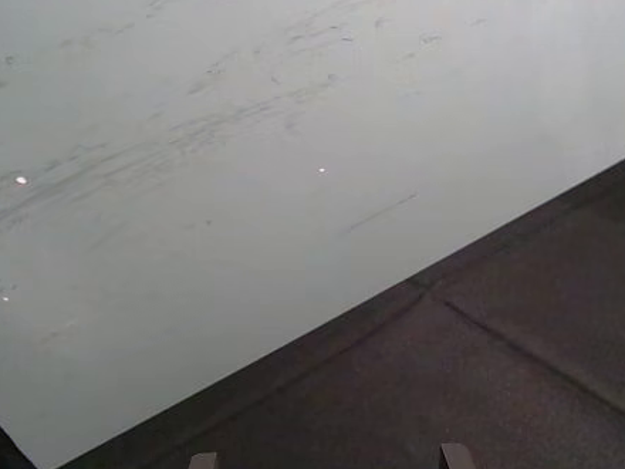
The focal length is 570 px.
What's the camera's distance to the surface at (543, 16)? Measure in centimeters. Reply in plain English.

The estimated depth of the surface at (543, 16) from the camera is 75.1 cm.

Depth of the surface at (141, 260) from the viewer? Measure in centimeters. Reply in plain English.

The z-distance from the camera to the surface at (141, 260) is 68.0 cm.

Farther one, the surface at (496, 365) or the surface at (56, 134)? Reply in plain English.

In terms of distance to the camera, between the surface at (496, 365) and the surface at (56, 134) the larger belongs to the surface at (56, 134).

In terms of distance from the camera, does the surface at (416, 259) exceed the surface at (151, 114)? (Y/N)

Y.

Q: distance between the surface at (496, 365) and the surface at (151, 114)? Measure in centimeters. Reply in plain English.

The Euclidean distance from the surface at (496, 365) to the surface at (151, 114) measures 45.4 cm.

How far away does the surface at (584, 159) sit from the point where this was shot? Measure in centimeters. Reply in plain English.

Judging by eye, the surface at (584, 159) is 84.7 cm from the camera.

Distance from the surface at (416, 259) to the surface at (141, 260)? Measure in centimeters. Reply in plain English.

Measured point to point, the surface at (141, 260) and the surface at (416, 259) are 37.2 cm apart.

